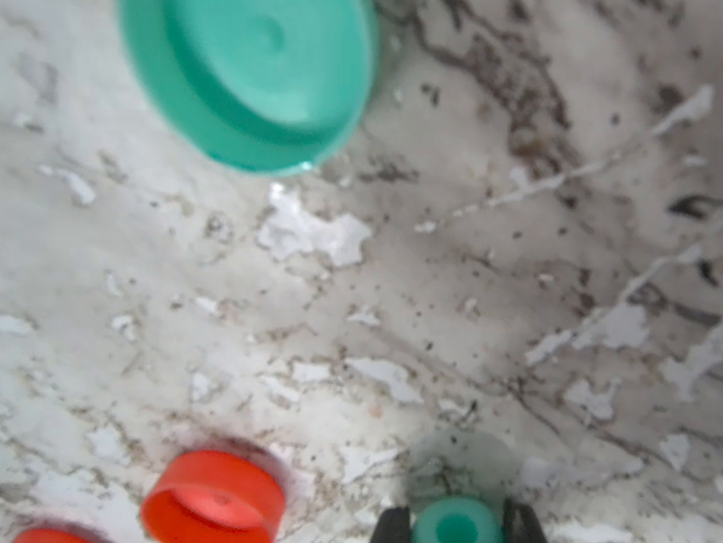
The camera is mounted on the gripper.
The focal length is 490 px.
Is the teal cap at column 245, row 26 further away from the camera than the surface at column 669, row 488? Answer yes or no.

No

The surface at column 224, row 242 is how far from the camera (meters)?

0.076 meters

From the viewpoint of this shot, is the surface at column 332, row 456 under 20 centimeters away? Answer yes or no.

Yes

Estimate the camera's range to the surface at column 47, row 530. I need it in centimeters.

13.1 centimeters

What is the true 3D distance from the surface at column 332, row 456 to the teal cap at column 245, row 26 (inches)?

2.9 inches

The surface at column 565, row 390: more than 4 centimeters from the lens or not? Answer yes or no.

Yes

